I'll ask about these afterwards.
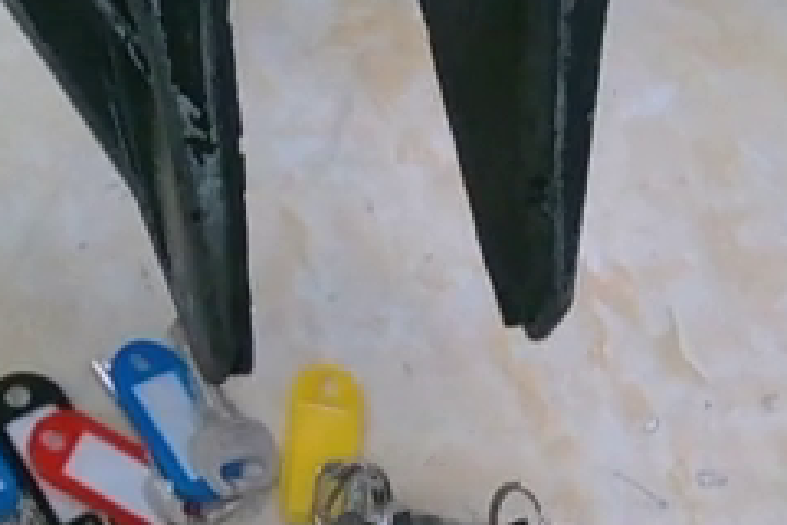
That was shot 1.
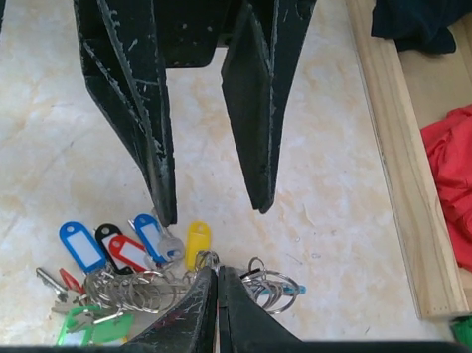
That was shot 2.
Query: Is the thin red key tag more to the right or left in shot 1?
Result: left
